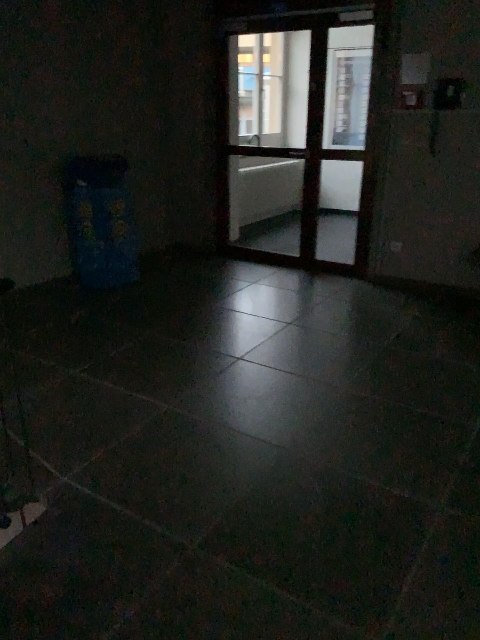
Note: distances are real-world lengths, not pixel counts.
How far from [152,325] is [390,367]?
1647mm

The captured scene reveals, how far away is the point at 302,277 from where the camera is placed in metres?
4.80

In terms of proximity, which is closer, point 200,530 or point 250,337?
point 200,530

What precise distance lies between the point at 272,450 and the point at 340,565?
68 cm

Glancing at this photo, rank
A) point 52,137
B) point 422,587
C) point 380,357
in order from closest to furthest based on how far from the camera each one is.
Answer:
point 422,587
point 380,357
point 52,137

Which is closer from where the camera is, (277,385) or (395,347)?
(277,385)

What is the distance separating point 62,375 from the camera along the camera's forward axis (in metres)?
3.06

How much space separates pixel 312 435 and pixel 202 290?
222cm

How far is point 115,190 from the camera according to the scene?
4.23 m

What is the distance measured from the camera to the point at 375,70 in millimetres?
4285

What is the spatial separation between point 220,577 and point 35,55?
3.89 meters

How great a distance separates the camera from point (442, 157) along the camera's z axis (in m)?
4.13

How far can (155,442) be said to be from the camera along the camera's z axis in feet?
8.13

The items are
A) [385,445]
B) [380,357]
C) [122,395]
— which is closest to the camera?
[385,445]

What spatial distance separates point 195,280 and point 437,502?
3.08m

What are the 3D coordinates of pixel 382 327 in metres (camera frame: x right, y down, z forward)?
(1.00, 0.10, 3.74)

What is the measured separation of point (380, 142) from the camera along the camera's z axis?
174 inches

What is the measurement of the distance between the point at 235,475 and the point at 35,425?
1.07m

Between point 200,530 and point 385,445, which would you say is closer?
point 200,530

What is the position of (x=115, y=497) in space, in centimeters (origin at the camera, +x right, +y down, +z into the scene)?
(-49, 74, 213)

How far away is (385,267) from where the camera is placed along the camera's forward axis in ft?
15.4

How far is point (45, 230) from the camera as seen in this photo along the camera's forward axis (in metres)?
4.41

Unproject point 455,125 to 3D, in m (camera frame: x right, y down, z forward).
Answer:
(1.63, -1.42, 4.02)
